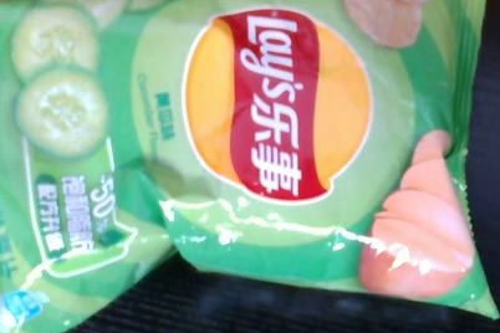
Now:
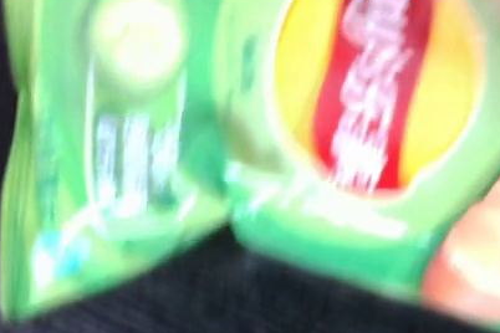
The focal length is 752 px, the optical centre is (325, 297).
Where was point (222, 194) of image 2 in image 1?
[162, 224]
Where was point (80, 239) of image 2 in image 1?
[37, 293]
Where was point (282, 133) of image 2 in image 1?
[206, 162]
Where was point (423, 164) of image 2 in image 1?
[336, 167]
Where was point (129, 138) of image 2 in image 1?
[69, 193]
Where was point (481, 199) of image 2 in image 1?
[396, 190]
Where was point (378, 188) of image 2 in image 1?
[301, 193]
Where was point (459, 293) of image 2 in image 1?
[395, 279]
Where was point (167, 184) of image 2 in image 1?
[109, 227]
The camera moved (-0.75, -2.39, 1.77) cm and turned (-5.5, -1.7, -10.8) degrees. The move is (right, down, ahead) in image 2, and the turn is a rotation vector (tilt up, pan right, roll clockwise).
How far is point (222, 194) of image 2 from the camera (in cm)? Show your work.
Match in image 1: (162, 224)
Lens distortion: small
With the camera's turn undone = (162, 224) rotated by (5.5, 1.7, 10.8) degrees = (206, 124)
Shift in y = 124 - 194 = -70 px
Pixels from centre = 124 - 297 = -173 px
Depth = (focal length * move down - pixels from centre * move ahead) / shift = (752 * (-2.39) - (-173) * 1.77) / (-70) = (-1797.28 - (-306.21)) / (-70) = -1491.07 / (-70) = 21.3 cm
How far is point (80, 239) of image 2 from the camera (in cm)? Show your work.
Match in image 1: (37, 293)
Lens distortion: small
With the camera's turn undone = (37, 293) rotated by (5.5, 1.7, 10.8) degrees = (72, 170)
Shift in y = 170 - 239 = -69 px
Pixels from centre = 170 - 297 = -127 px
Depth = (focal length * move down - pixels from centre * move ahead) / shift = (752 * (-2.39) - (-127) * 1.77) / (-69) = (-1797.28 - (-224.79)) / (-69) = -1572.49 / (-69) = 22.8 cm
